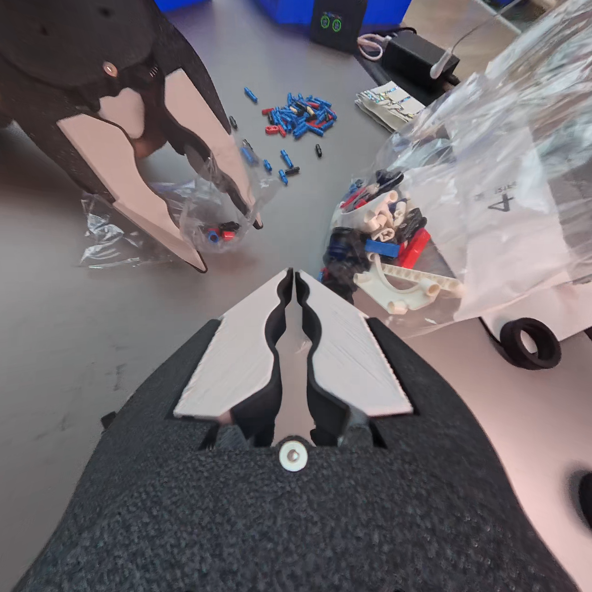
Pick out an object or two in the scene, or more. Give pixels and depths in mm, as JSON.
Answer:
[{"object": "black box", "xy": [336, 25], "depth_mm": 370}, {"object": "large bag", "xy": [480, 192], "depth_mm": 150}, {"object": "black tyre", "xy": [530, 344], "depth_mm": 220}]

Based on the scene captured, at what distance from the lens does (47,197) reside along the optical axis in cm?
20.4

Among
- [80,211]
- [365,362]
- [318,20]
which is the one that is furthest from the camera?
[318,20]

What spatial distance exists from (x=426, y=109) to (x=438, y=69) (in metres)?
0.070

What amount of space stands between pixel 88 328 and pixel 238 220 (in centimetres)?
12.8

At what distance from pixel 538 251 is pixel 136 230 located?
25.9 cm

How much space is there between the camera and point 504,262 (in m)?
0.118

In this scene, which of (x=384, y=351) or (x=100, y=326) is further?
(x=100, y=326)

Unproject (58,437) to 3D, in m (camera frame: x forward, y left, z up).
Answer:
(0.143, 0.137, -0.082)

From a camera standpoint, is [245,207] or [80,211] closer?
[245,207]

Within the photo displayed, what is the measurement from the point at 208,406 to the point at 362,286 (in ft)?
0.436

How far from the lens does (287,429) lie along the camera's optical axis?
165mm

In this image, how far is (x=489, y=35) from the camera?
249.0cm

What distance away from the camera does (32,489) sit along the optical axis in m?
0.132

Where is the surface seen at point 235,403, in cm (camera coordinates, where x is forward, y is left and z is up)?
(6.6, 1.6, -2.9)

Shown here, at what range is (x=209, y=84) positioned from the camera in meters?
0.156

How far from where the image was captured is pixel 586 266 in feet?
0.309

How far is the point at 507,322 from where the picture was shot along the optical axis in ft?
0.740
